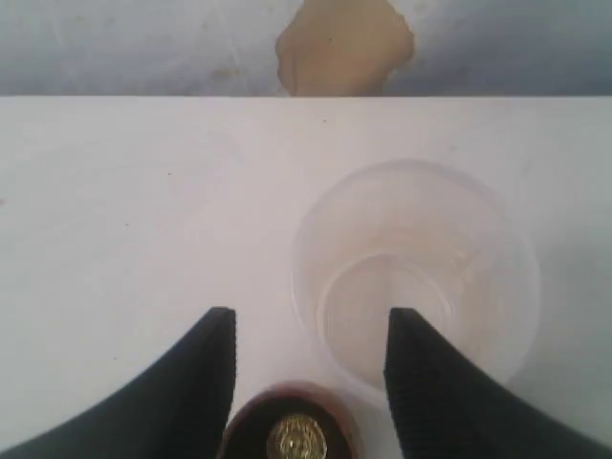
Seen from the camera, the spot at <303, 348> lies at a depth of 32cm.
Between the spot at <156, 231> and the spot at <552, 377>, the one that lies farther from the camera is the spot at <156, 231>.
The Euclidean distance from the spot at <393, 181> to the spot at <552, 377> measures 17cm.
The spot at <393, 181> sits 37cm from the camera.
